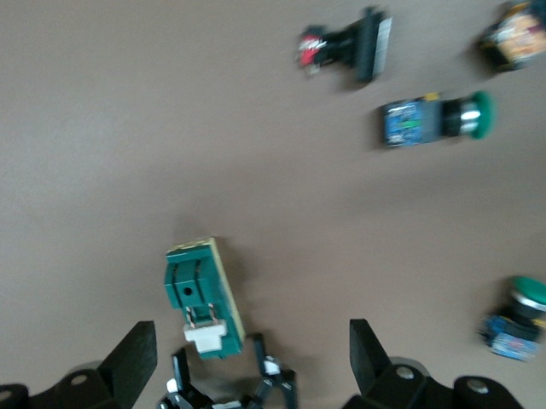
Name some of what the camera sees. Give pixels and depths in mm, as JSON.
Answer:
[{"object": "switch", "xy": [200, 294], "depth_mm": 297}]

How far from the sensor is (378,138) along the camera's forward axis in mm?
287

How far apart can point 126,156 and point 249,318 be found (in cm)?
20.5

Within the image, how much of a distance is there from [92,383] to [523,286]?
1.149 ft

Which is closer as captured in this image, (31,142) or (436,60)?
(436,60)

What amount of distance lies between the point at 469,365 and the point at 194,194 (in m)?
0.344

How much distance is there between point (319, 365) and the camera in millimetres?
366

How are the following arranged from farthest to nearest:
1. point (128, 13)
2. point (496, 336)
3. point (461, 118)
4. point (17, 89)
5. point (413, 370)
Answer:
point (496, 336), point (17, 89), point (128, 13), point (461, 118), point (413, 370)

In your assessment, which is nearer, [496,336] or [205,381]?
[496,336]

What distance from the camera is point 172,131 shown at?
0.974 ft

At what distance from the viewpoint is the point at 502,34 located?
0.236 metres

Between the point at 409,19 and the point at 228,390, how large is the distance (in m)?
0.418

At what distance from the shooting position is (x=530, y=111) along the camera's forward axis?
27.4 centimetres

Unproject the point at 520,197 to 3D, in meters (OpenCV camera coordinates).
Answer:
(0.223, -0.008, 0.297)

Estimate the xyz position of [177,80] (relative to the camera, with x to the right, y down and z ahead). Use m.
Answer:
(-0.084, -0.108, 0.283)

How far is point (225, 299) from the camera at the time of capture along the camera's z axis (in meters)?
0.323

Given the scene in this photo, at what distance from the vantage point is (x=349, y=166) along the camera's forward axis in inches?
11.68

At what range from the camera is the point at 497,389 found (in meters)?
0.093
